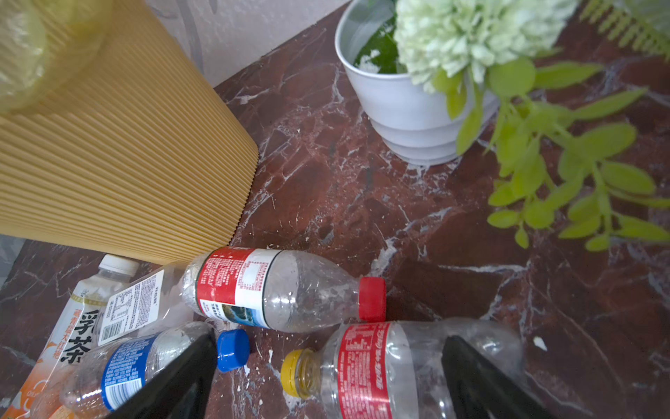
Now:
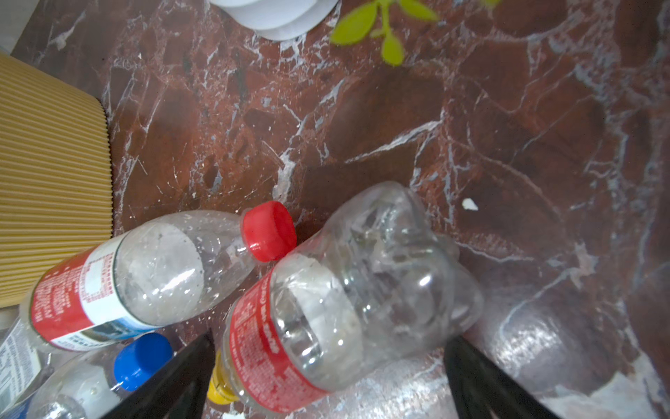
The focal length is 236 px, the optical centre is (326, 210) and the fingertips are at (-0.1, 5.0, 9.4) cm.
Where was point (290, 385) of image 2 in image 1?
[377, 417]
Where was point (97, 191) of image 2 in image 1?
[236, 206]
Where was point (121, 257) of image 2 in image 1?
[273, 270]
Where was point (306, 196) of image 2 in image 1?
[399, 278]
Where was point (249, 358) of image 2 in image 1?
[353, 378]
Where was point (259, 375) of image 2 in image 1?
[356, 395]
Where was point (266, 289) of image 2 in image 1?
[382, 339]
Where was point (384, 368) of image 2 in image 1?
out of view
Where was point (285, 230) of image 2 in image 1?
[386, 300]
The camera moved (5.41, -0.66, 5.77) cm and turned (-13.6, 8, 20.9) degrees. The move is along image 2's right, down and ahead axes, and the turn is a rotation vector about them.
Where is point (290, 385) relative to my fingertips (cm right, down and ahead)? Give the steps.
Same point in image 1: (377, 417)
Lens distortion: small
Corrected for the turn = (377, 417) rotated by (13.6, -8, -20.9) degrees = (388, 310)
Parallax in x = 388 − 290 = 98 px
Pixels from centre = 388 − 326 = 62 px
Depth = (focal length × move right − pixels from centre × move ahead) / parallax = (236 × 5.41 − 62 × 5.77) / 98 = (1276.76 − 357.74) / 98 = 919.02 / 98 = 9.4 cm
Right of the camera ≈ -1.4 cm
Down from the camera ≈ 6.5 cm
From the fingertips = (right, down, depth) − fingertips = (-1.4, 6.5, 9.4) − (-0.1, 5.0, 9.4) = (-1.3, 1.5, 0.0) cm
Is that point where the fingertips would close? maybe
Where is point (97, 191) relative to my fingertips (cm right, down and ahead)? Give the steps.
Same point in image 1: (236, 206)
Lens distortion: small
Corrected for the turn = (236, 206) rotated by (13.6, -8, -20.9) degrees = (189, 190)
Parallax in x = 189 − 97 = 92 px
Pixels from centre = 189 − 326 = -137 px
Depth = (focal length × move right − pixels from centre × move ahead) / parallax = (236 × 5.41 − (-137) × 5.77) / 92 = (1276.76 − (-790.49)) / 92 = 2067.25 / 92 = 22.5 cm
Right of the camera = (x − centre x) × depth / focal length = (97 − 326) × 22.5 / 236 = -21.8 cm
Down from the camera = (y − centre y) × depth / focal length = (191 − 210) × 22.5 / 236 = -1.8 cm
From the fingertips = (right, down, depth) − fingertips = (-21.8, -1.8, 22.5) − (-0.1, 5.0, 9.4) = (-21.7, -6.8, 13.1) cm
Is that point where the fingertips would close? no
